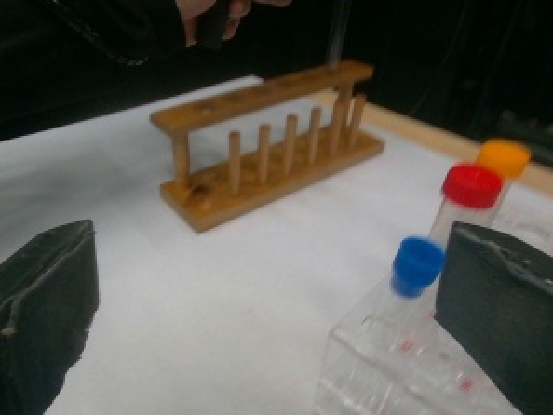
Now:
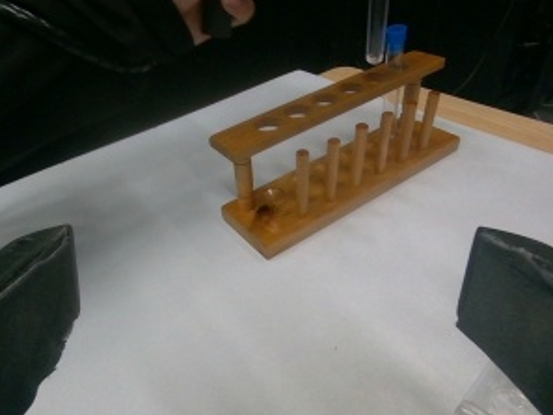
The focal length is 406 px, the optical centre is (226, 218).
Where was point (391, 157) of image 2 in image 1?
[321, 153]
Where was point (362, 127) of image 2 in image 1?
[292, 118]
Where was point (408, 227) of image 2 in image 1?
[330, 214]
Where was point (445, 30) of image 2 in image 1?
[396, 62]
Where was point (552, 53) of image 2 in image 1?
[486, 92]
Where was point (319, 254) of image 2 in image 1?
[246, 232]
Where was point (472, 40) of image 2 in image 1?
[418, 73]
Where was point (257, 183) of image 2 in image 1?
[194, 166]
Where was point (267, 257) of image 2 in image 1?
[197, 232]
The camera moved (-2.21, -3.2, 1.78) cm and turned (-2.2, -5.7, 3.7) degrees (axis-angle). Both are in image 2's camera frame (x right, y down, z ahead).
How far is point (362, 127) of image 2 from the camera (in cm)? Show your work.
Match in image 1: (292, 118)
Lens distortion: small
Corrected for the turn = (292, 118) rotated by (2.2, 5.7, -3.7) degrees = (328, 93)
Shift in x = 328 − 362 = -34 px
Pixels from centre = 328 − 226 = 102 px
Depth = (focal length × move right − pixels from centre × move ahead) ÷ shift = (406 × (-2.21) − 102 × 1.78) ÷ (-34) = (-897.26 − 181.56) ÷ (-34) = -1078.82 ÷ (-34) = 31.7 cm
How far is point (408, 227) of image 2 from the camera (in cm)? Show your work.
Match in image 1: (330, 214)
Lens distortion: small
Corrected for the turn = (330, 214) rotated by (2.2, 5.7, -3.7) degrees = (373, 190)
Shift in y = 190 − 227 = -37 px
Pixels from centre = 190 − 218 = -28 px
Depth = (focal length × move down − pixels from centre × move ahead) ÷ shift = (406 × (-3.2) − (-28) × 1.78) ÷ (-37) = (-1299.2 − (-49.84)) ÷ (-37) = -1249.36 ÷ (-37) = 33.8 cm
